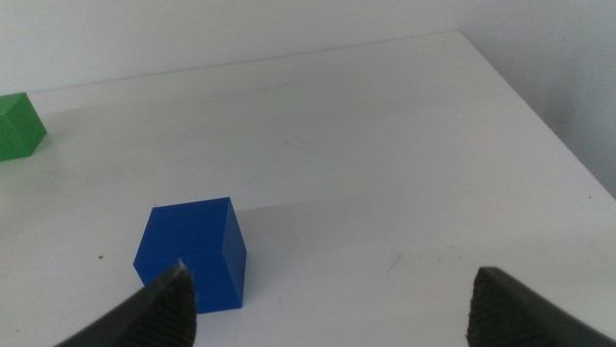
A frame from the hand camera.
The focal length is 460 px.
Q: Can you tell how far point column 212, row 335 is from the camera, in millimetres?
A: 266
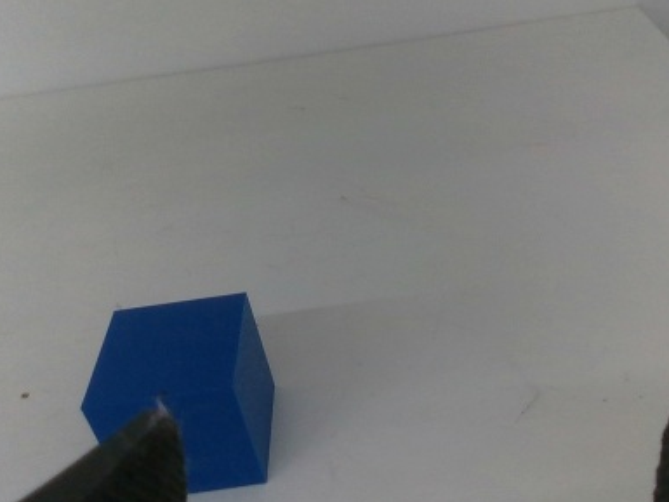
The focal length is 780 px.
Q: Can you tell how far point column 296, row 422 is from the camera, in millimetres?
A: 302
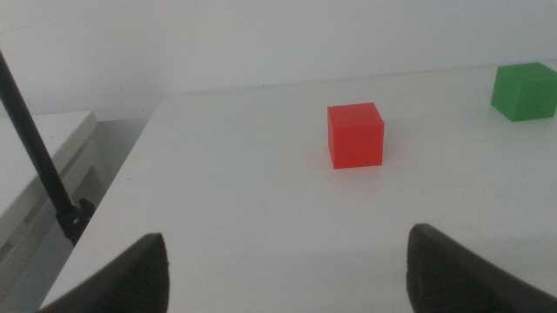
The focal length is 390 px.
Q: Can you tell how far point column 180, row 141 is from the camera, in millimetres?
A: 515
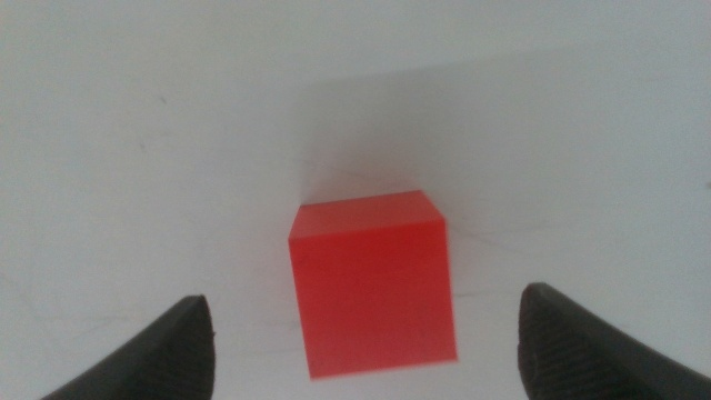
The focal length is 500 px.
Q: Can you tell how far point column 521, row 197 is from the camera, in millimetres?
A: 206
